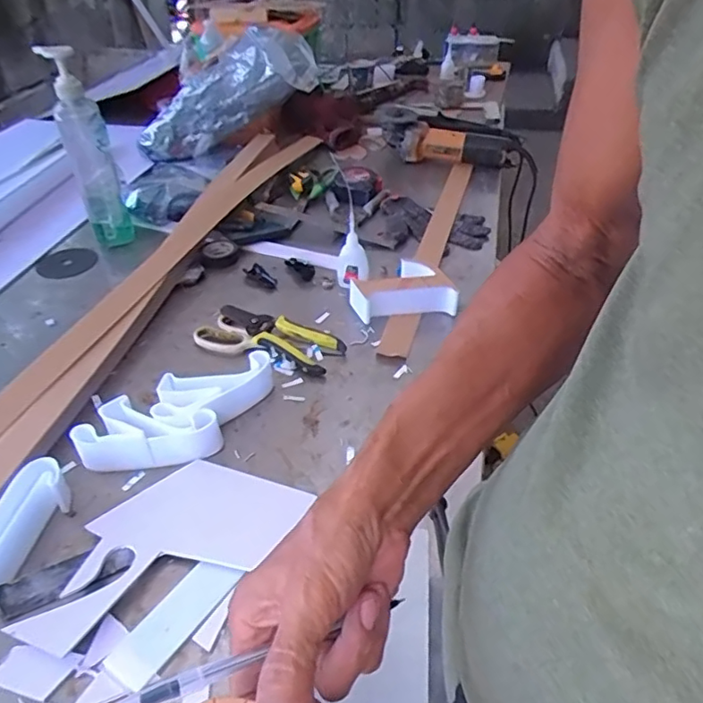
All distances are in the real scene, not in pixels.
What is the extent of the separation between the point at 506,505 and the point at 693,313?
132mm

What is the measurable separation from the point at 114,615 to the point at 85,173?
95.2cm

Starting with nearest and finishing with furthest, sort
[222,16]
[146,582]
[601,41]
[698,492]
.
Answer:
[698,492], [601,41], [146,582], [222,16]

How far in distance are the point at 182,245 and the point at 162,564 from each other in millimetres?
498

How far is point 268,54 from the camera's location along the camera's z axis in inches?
44.08

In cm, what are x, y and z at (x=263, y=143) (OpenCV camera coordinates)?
(-18.7, -44.2, 120.3)

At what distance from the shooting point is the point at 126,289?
74.7cm

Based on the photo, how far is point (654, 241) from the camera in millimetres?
223

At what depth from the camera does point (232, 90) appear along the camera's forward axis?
1130 mm

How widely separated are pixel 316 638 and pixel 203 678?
0.063m

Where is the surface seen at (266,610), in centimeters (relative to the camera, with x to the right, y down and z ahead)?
(-4.2, 13.0, 28.5)

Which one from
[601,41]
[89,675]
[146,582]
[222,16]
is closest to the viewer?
[601,41]

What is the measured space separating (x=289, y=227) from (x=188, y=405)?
0.477 meters

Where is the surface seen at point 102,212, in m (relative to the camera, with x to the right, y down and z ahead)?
(-0.387, -0.216, 0.880)

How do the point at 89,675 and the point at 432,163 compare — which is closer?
the point at 89,675

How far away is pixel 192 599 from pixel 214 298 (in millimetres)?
447

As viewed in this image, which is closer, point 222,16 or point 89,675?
point 89,675

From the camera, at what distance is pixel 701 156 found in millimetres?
196

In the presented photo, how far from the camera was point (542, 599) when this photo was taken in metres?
0.238

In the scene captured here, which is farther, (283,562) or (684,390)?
(283,562)

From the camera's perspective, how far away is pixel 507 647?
0.819 feet

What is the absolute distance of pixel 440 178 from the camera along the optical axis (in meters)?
1.171

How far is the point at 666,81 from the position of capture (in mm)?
215
